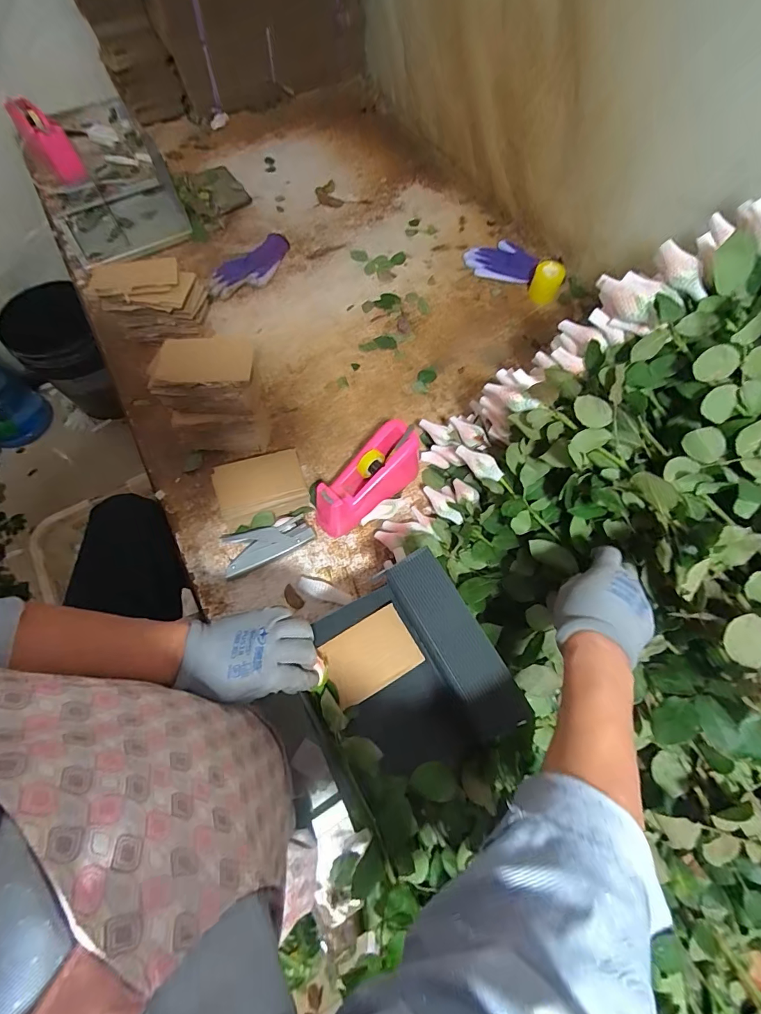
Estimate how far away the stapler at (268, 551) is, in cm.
67.0
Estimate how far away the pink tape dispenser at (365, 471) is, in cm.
67.1
